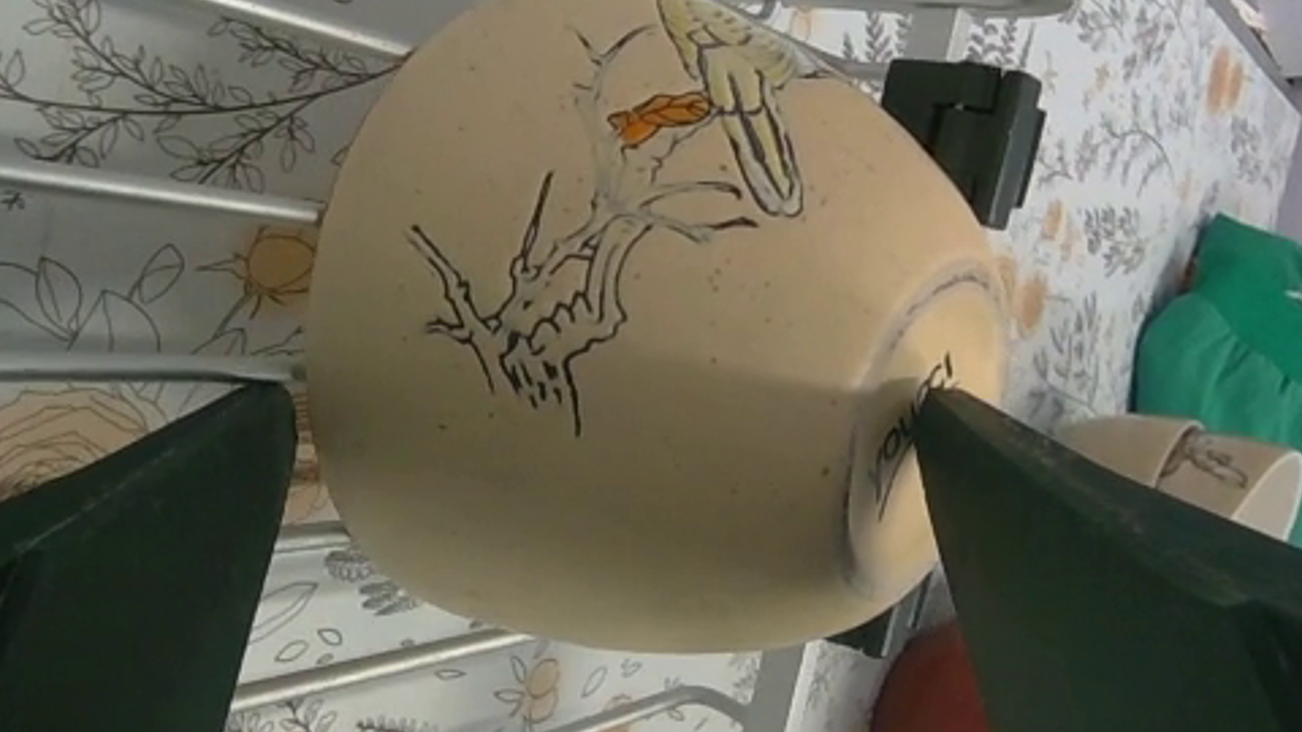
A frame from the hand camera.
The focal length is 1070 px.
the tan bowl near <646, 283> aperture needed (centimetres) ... 8.0
